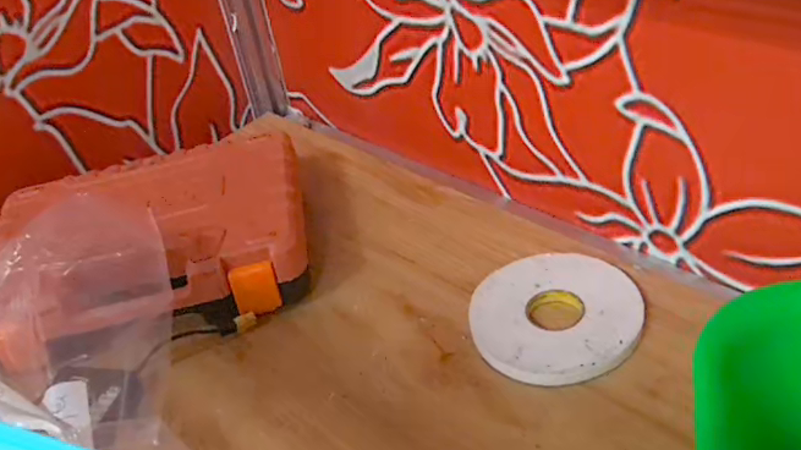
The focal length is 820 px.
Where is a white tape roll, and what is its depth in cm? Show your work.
Pixel: (550, 357)
Endpoints: (470, 319), (643, 319)
Size in the image = 643 - 470 = 173 px
Physical size ≈ 12.1 cm
Depth = focal length * physical size / size in the image = 820 * 12.1 / 173 = 57.4 cm
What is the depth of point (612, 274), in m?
0.605
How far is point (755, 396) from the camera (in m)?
0.437
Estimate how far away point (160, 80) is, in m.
0.867
